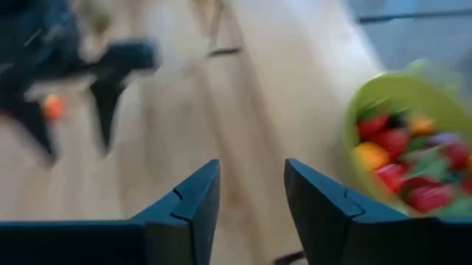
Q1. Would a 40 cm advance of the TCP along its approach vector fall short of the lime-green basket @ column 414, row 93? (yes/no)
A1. no

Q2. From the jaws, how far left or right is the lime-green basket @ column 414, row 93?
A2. right 7.2 in

